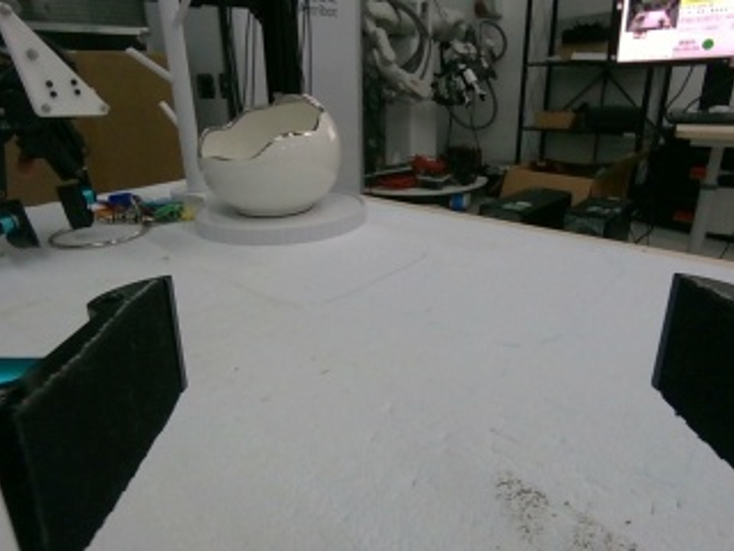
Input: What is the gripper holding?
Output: Nothing
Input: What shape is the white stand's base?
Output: A round, flat disc
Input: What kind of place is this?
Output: A robotics lab or workshop
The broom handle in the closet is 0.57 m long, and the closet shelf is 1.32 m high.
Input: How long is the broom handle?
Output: 0.57 m
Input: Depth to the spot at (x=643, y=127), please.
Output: Roughly 2.49 m.
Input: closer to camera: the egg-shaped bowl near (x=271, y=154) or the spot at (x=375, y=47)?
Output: I'd say the egg-shaped bowl near (x=271, y=154).
